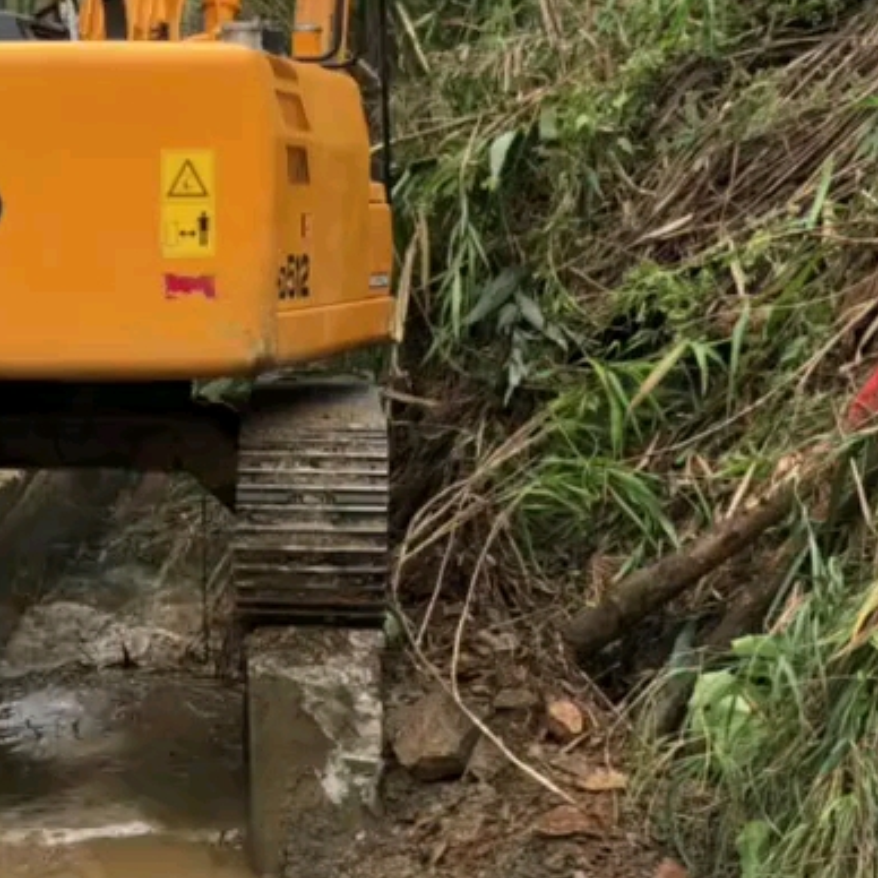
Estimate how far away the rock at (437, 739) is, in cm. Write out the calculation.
Opposite edges: (434, 682), (434, 783)
Real span ≈ 24.7 cm
Span in the image = 783 - 682 = 101 px
Focal length ≈ 2260 px
Depth = focal length × real span / span in the image = 2260 × 24.7 / 101 = 552.7 cm
